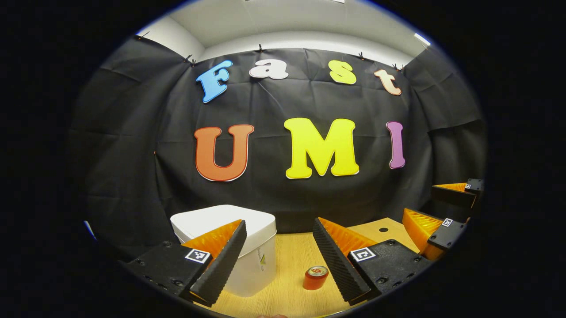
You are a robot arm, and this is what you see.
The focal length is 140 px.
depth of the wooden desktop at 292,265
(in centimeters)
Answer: roughly 38.3 cm
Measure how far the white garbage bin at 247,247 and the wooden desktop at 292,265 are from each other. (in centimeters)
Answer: roughly 33.5 cm
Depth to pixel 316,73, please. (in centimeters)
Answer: roughly 65.7 cm
